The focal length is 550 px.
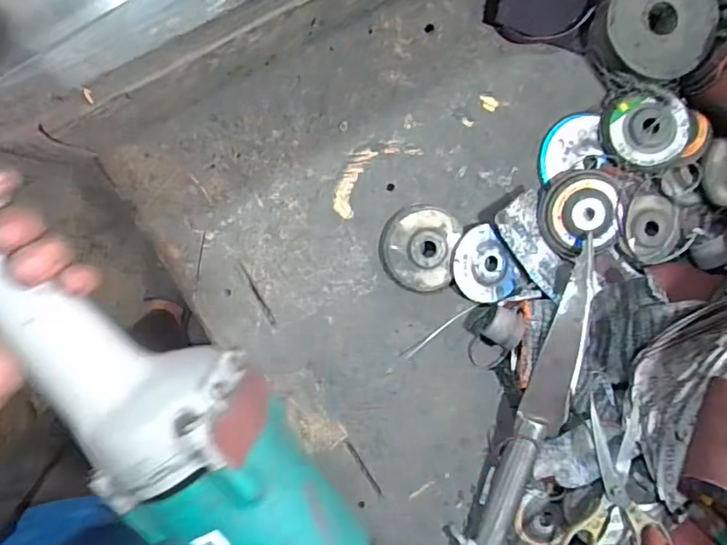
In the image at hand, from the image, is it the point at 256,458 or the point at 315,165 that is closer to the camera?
the point at 256,458

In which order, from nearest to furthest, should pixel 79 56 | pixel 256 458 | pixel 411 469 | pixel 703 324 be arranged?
pixel 256 458 → pixel 79 56 → pixel 703 324 → pixel 411 469

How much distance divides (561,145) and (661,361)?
0.744ft

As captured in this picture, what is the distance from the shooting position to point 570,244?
533 mm

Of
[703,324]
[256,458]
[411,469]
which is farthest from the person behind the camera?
[411,469]

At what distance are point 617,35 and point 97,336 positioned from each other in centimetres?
49.3

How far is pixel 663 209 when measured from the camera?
0.551 metres

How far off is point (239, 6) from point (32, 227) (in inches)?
7.52

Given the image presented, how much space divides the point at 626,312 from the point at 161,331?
0.436m

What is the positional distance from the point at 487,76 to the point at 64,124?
36.9 cm

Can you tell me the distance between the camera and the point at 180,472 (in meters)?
0.270

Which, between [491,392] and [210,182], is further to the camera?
[491,392]

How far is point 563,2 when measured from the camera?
1.707 feet

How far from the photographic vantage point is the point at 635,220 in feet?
1.801

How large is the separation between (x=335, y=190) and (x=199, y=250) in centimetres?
13.8

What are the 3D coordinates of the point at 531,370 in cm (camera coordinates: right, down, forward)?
(16.4, 9.5, 53.4)

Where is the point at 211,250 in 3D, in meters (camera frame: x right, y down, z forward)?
(-0.141, -0.021, 0.507)

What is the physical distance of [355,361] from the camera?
53.6 centimetres

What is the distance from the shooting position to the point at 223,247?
50.9 cm

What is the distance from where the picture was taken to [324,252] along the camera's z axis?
1.708 ft

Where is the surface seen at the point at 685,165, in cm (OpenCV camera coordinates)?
(32.1, -10.7, 54.6)

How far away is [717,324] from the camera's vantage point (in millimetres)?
502

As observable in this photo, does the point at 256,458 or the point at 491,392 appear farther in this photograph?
the point at 491,392
